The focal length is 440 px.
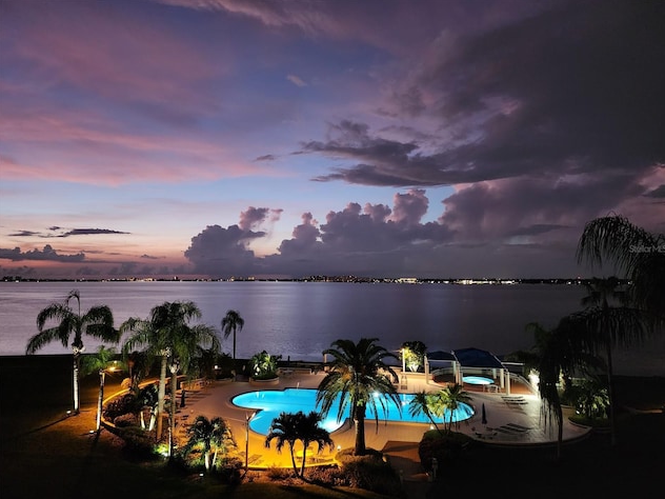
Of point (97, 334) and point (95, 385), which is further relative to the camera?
point (95, 385)

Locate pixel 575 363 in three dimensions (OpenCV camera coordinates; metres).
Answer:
(5.58, 2.63, 10.10)

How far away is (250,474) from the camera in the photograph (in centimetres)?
1600

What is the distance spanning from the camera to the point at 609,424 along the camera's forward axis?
21519 millimetres

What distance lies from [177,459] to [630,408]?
24.3 m

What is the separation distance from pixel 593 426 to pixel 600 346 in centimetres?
1410

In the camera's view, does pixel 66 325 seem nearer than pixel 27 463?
No

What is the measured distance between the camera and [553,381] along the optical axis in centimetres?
1062

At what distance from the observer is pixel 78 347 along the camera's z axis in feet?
73.5

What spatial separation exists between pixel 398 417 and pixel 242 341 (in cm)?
5242

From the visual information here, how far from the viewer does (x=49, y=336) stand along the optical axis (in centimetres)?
2183

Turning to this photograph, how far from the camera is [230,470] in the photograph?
52.2 ft

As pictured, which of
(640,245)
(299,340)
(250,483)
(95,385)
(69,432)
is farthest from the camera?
(299,340)

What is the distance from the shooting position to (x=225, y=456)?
55.1 ft

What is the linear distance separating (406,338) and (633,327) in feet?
223

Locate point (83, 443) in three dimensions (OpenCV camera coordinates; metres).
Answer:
(-10.35, 8.08, 18.26)

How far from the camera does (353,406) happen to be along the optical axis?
17982 mm

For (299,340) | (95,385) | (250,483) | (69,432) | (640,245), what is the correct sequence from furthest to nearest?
1. (299,340)
2. (95,385)
3. (69,432)
4. (250,483)
5. (640,245)

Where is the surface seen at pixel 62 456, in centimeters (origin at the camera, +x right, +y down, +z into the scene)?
(-1031, 791, 1678)

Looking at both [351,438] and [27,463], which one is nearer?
[27,463]

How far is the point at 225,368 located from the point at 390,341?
4496 centimetres

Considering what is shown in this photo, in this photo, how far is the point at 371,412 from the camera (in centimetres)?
2421

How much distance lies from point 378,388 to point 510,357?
16559 millimetres
